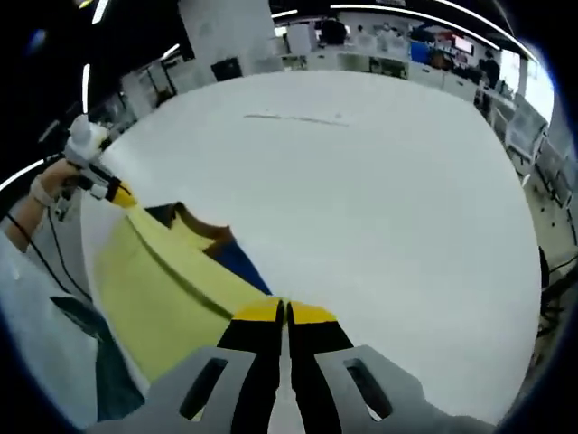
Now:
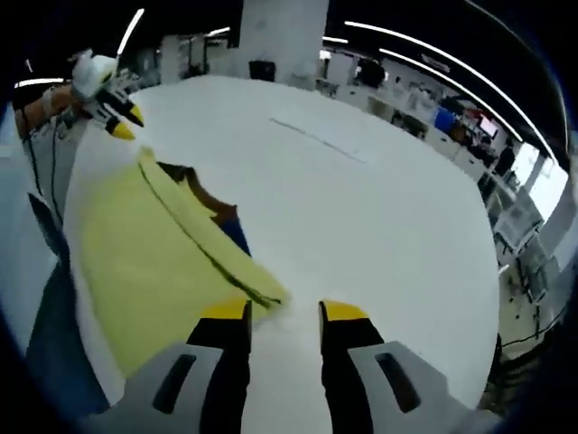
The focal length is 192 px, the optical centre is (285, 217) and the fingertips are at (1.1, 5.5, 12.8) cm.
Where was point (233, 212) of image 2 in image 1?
[228, 234]
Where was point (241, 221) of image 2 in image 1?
[239, 240]
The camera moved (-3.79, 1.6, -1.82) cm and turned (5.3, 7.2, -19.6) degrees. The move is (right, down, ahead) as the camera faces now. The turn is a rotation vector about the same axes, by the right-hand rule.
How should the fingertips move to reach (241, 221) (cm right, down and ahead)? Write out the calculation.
Match in image 1: (239, 240)
Lens distortion: small
Corrected for the turn = (239, 240) rotated by (-5.3, -7.2, 19.6) degrees = (204, 237)
Disparity in x = 204 − 241 = -37 px
Pixels from centre = 204 − 285 = -81 px
Depth = (focal length × move right − pixels from centre × move ahead) ÷ disparity = (192 × (-3.79) − (-81) × (-1.82)) ÷ (-37) = (-727.68 − 147.42) ÷ (-37) = -875.1 ÷ (-37) = 23.7 cm
Right of the camera = (x − centre x) × depth ÷ focal length = (241 − 285) × 23.7 ÷ 192 = -5.4 cm
Down from the camera = (y − centre y) × depth ÷ focal length = (221 − 217) × 23.7 ÷ 192 = 0.5 cm
From the fingertips = (right, down, depth) − fingertips = (-5.4, 0.5, 23.7) − (1.1, 5.5, 12.8) = (-6.5, -5.0, 10.9) cm
Would the fingertips close on that exact spot? no
